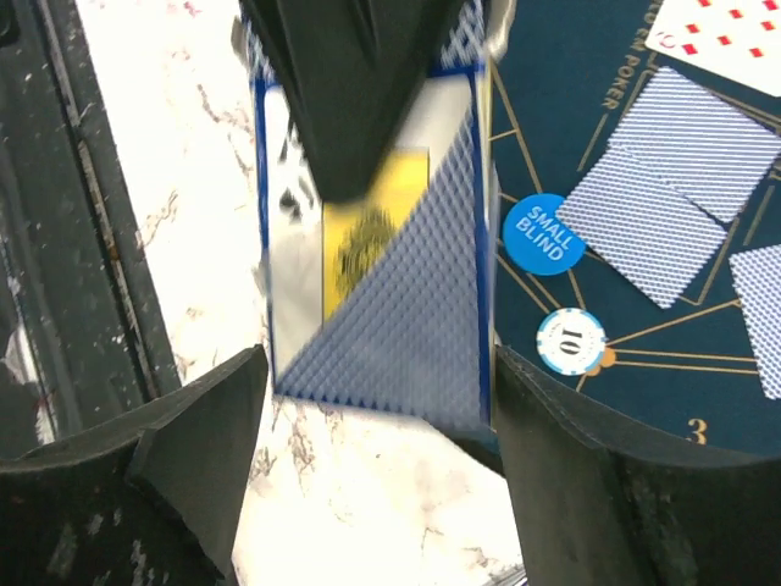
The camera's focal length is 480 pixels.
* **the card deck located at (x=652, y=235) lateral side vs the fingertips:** right
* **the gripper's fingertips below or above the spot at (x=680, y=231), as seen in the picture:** below
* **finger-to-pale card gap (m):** 0.32
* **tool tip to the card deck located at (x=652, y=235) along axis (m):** 0.13
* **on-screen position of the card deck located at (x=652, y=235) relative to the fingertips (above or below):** above
